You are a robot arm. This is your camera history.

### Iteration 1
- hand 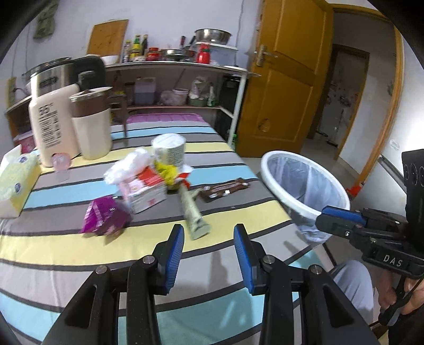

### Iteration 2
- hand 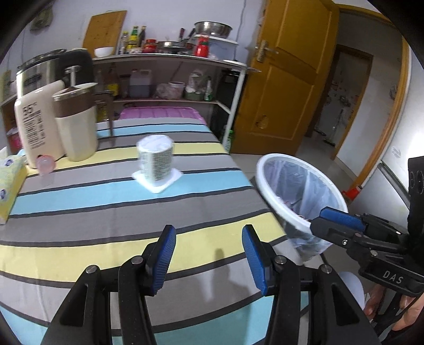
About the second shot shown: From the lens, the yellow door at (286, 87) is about 41.0 inches away.
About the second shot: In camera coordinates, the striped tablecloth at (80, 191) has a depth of 7.5 inches.
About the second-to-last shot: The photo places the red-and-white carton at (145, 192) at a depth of 7.4 inches.
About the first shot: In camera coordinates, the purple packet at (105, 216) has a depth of 5.5 inches.
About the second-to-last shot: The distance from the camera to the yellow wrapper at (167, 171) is 8.5 inches.
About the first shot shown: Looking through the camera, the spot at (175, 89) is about 43.2 inches away.
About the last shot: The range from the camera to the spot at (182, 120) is 17.1 inches.
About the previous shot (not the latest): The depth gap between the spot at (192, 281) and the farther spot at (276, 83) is 34.7 inches.
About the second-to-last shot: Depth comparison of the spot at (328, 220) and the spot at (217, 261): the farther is the spot at (217, 261).
